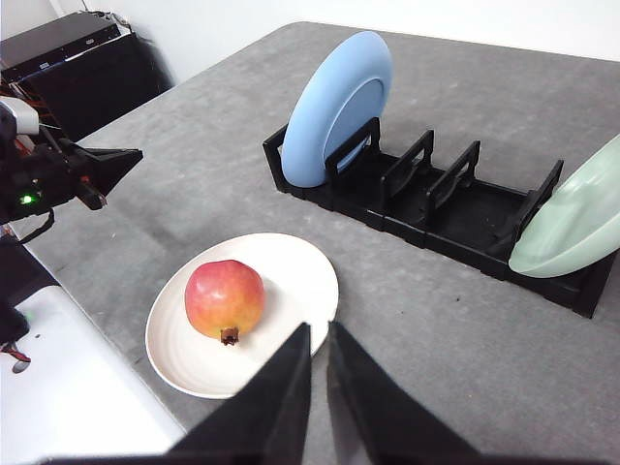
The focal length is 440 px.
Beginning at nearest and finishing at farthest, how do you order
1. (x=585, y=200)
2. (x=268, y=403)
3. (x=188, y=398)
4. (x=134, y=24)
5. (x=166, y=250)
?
(x=268, y=403), (x=188, y=398), (x=585, y=200), (x=166, y=250), (x=134, y=24)

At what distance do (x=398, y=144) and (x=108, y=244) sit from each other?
0.43 m

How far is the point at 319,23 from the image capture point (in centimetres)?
104.9

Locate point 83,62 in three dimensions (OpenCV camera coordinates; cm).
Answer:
(-82.3, -59.3, 154.6)

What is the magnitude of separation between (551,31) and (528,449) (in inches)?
26.33

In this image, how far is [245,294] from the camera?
422 millimetres

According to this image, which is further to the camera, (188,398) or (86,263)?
(86,263)

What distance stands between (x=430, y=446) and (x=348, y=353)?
0.120 feet

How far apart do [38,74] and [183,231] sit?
1.27m

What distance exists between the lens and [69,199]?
0.47 meters

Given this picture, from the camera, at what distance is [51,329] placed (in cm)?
50.9

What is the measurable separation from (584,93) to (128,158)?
629 millimetres

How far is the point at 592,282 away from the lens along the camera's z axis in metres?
0.37

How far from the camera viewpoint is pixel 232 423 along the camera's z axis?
0.243ft

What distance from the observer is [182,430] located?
393 millimetres

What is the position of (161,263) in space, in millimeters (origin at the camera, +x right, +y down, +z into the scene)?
(-197, 40, 551)

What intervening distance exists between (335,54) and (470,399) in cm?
34.8

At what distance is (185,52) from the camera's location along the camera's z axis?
5.131 ft

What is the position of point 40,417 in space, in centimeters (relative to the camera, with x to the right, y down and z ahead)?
(-27.2, 18.2, 42.8)

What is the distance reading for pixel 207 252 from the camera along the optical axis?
51.3 centimetres

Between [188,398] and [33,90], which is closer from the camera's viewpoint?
[188,398]

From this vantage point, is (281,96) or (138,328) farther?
(281,96)

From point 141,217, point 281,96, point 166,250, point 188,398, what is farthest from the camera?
point 281,96
